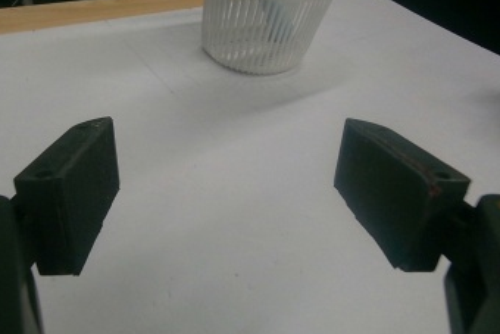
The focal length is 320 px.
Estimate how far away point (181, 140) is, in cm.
26.3
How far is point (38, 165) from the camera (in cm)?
7.6
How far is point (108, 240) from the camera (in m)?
0.20
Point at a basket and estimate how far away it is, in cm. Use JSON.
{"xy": [268, 27], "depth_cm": 30.3}
